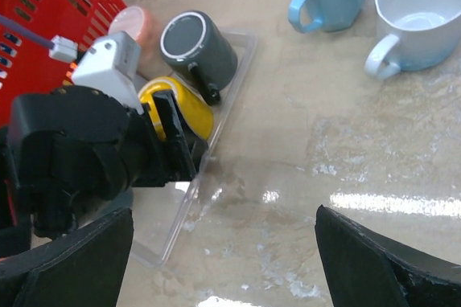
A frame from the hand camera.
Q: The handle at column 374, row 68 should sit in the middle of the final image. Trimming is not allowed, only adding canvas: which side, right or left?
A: Right
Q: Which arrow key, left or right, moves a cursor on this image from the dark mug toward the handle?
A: Right
